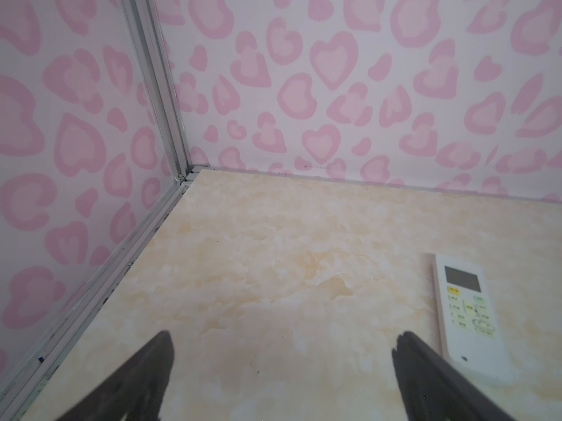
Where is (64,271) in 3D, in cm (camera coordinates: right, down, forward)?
(-27.9, 7.4, 30.5)

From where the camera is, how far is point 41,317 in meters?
0.283

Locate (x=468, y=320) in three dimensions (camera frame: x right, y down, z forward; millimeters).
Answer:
(195, 108, 244)

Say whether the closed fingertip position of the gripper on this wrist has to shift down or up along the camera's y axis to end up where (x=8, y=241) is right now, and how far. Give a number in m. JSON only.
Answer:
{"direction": "up", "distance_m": 0.021}

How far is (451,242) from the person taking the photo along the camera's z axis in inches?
13.61

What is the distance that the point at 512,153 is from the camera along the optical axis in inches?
16.35

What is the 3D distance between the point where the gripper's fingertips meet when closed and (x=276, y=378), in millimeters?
158

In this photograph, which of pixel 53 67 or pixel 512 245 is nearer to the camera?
pixel 53 67

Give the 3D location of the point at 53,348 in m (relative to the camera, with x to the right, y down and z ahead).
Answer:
(-0.239, 0.136, 0.249)

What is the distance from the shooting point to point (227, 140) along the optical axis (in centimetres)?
48.4

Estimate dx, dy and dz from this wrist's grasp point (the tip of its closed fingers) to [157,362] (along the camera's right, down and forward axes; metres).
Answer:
(-0.043, -0.001, -0.011)

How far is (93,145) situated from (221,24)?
25.5 cm

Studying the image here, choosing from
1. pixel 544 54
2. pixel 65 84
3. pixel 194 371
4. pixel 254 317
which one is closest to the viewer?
pixel 194 371

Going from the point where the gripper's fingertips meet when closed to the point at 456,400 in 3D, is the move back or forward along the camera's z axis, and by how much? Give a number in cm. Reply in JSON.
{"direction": "back", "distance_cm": 3.3}

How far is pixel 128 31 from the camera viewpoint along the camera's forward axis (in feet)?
1.199

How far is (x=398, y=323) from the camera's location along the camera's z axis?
0.849ft

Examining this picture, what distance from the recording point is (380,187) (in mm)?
446

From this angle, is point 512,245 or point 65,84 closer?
point 65,84

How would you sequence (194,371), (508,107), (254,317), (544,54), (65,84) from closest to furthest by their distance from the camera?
(194,371) < (254,317) < (65,84) < (544,54) < (508,107)

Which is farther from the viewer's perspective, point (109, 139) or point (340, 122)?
point (340, 122)

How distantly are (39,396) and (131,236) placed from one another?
0.235m

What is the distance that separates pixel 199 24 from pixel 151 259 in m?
0.347

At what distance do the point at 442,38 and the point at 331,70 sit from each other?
0.528ft

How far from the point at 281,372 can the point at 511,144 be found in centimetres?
50.8

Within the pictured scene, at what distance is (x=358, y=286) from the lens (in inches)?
11.49

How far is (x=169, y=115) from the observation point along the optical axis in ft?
1.455

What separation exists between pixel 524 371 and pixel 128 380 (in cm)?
33.8
